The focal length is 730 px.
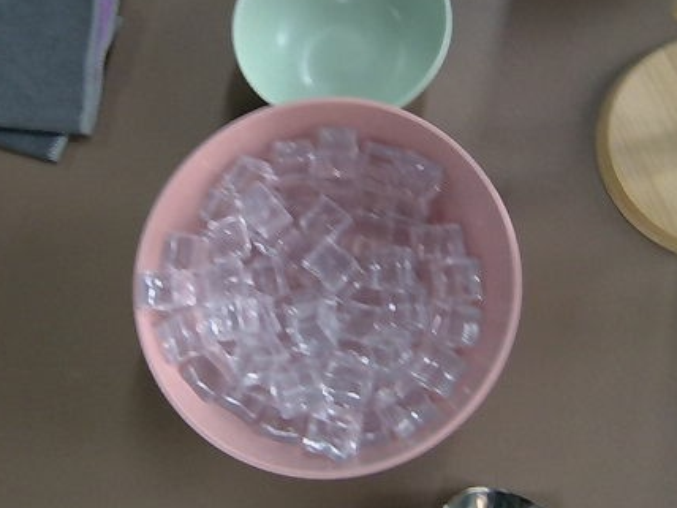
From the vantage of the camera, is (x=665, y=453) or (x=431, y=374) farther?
(x=665, y=453)

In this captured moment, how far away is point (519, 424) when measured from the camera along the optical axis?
0.446 meters

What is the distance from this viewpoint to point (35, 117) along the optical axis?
1.622 ft

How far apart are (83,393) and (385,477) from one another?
7.79 inches

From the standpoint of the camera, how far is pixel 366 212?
1.417 ft

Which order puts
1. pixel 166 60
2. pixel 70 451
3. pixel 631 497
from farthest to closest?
pixel 166 60, pixel 70 451, pixel 631 497

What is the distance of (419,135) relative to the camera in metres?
0.401

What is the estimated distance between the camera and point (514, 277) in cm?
38.1

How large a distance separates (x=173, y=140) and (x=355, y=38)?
0.465ft

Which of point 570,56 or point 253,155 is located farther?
point 570,56

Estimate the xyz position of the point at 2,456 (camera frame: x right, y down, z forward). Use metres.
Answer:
(-0.214, 0.129, 0.465)

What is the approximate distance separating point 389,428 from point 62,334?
229 millimetres

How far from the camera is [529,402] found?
1.470 feet

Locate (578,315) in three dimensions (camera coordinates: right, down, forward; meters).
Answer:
(0.146, 0.037, 0.455)

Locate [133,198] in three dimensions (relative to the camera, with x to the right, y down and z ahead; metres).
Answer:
(-0.139, -0.038, 0.490)

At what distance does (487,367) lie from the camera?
1.243 ft

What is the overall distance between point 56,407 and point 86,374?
0.091 feet

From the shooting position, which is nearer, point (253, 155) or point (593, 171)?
point (253, 155)

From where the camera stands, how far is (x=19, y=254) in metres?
0.488

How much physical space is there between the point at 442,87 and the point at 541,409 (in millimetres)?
214

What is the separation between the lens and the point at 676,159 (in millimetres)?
457

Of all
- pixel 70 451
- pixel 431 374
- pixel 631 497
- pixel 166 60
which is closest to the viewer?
pixel 431 374

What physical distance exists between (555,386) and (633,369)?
0.154 feet
